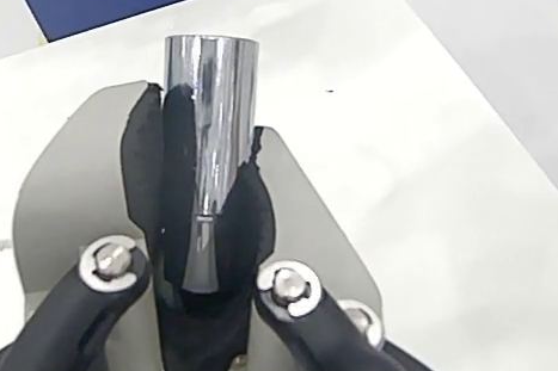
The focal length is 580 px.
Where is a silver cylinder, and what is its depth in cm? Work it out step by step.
Pixel: (212, 74)
Opposite edges: (201, 292), (213, 37)
Span in the image = sqrt((213 - 201)^2 + (292 - 37)^2) = 255 px
Physical span: about 5.2 cm
Distance from the camera = focal length * physical span / span in the image = 580 * 5.2 / 255 = 11.8 cm
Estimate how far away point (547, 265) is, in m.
0.37
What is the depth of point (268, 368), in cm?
8.9
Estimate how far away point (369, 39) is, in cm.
55.3
